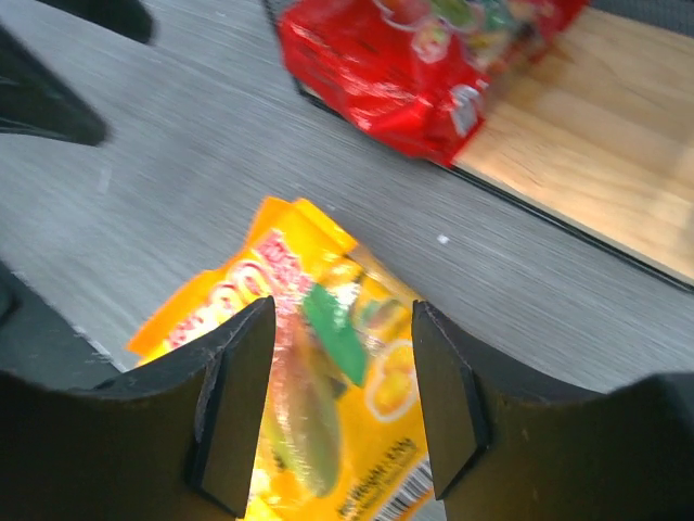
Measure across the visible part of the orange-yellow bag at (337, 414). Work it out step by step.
Real size ~ 15.8 cm
Edges: (197, 277), (425, 499)
Size in pixels = sqrt((425 - 197)**2 + (499 - 277)**2) = 318 px
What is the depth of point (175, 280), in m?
0.31
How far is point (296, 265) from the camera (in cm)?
22.3
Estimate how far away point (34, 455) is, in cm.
4.2
